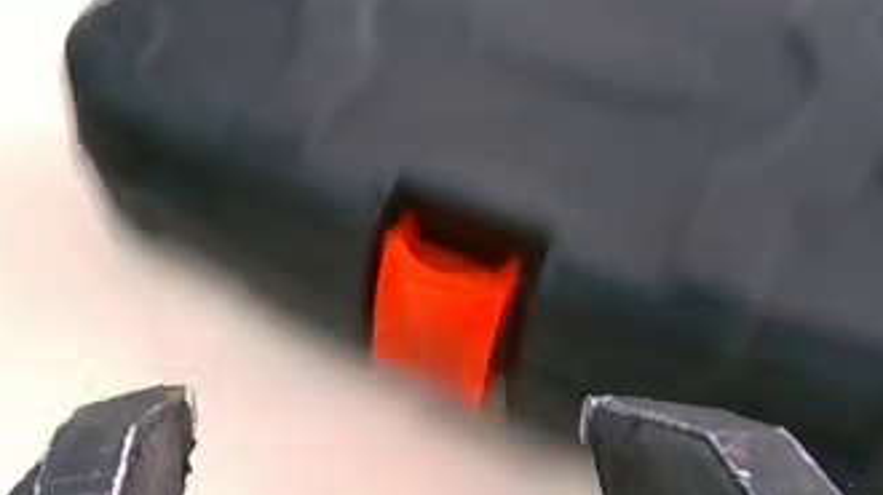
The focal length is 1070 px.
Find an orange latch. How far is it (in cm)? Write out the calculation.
Pixel: (445, 301)
Opposite edges: (379, 285), (503, 334)
Size in the image = sqrt((503 - 379)^2 + (334 - 285)^2) = 133 px
Physical size ≈ 2.8 cm
Depth = focal length * physical size / size in the image = 1070 * 2.8 / 133 = 22.5 cm
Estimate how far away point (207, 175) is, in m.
0.246
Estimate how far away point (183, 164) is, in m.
0.249
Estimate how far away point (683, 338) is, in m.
0.200
